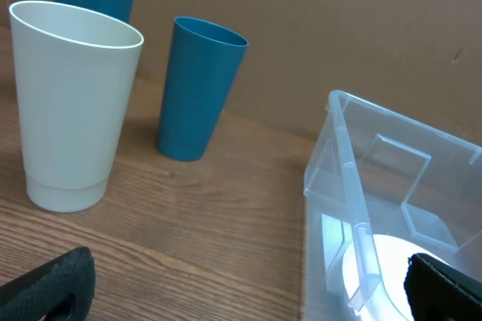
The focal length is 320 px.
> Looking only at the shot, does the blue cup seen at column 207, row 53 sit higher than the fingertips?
yes
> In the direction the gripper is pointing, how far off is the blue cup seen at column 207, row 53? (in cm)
28.1 cm
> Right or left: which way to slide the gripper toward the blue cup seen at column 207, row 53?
left
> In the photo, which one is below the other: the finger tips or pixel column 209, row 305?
pixel column 209, row 305
